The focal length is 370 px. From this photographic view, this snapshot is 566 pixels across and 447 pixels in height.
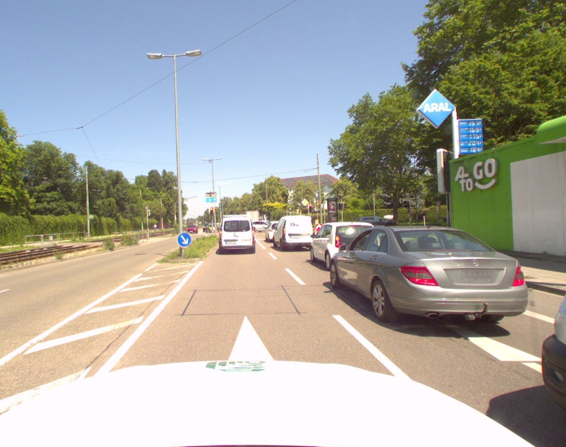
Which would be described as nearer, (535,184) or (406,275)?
(406,275)

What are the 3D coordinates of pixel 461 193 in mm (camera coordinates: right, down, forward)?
(7464, -1297, 17099)

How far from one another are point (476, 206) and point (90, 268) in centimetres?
1534

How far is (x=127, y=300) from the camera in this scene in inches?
277

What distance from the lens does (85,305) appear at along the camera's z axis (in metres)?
6.45

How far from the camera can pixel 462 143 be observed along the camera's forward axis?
21348 mm

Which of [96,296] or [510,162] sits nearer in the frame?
[96,296]

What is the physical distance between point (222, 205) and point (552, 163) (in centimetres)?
3023

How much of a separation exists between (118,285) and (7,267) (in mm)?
8816

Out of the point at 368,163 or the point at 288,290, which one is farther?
the point at 368,163

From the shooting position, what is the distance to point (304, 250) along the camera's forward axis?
18.6 metres

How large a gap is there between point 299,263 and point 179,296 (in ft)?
21.1

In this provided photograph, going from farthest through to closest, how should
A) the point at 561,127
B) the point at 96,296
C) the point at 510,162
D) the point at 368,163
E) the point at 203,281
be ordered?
1. the point at 368,163
2. the point at 510,162
3. the point at 561,127
4. the point at 203,281
5. the point at 96,296

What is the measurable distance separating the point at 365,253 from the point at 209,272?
571 centimetres

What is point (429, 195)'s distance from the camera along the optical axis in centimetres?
3095

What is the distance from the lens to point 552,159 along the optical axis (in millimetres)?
12481

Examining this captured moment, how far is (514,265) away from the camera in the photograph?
5252mm

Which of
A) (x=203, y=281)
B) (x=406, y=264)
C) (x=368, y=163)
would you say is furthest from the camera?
(x=368, y=163)

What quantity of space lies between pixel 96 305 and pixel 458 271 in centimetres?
598

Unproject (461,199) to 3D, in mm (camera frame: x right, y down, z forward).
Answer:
(7469, -1002, 17078)

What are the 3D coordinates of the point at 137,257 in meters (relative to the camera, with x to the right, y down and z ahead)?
(-7.25, 1.64, 17.31)

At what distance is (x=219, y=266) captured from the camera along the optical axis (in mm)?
12511

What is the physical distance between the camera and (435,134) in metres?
28.0
